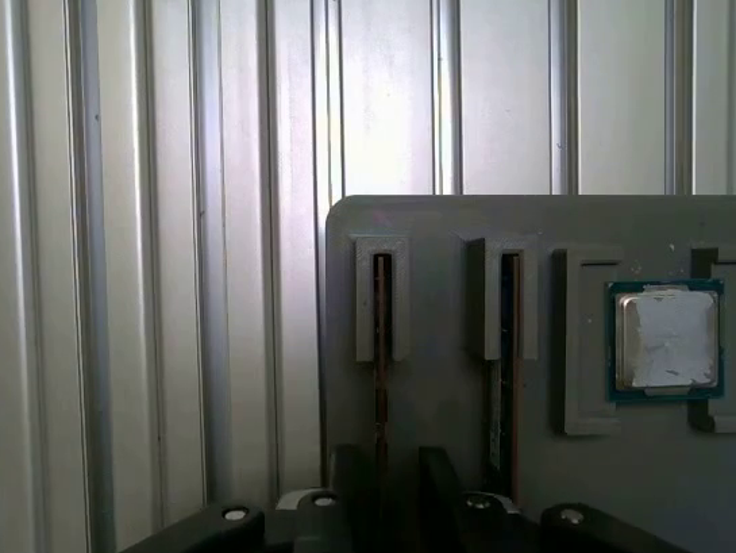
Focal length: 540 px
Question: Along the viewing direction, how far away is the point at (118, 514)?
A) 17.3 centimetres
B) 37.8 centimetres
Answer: A

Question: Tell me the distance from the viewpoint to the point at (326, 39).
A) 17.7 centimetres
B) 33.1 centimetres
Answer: A

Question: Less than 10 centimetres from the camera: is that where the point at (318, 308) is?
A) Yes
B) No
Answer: B

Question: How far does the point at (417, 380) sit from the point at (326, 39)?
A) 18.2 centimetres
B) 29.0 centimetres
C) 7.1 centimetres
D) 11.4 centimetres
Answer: D

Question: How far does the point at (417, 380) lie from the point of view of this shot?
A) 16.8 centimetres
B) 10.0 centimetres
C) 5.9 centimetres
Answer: A

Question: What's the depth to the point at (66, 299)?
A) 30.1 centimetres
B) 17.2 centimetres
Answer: B

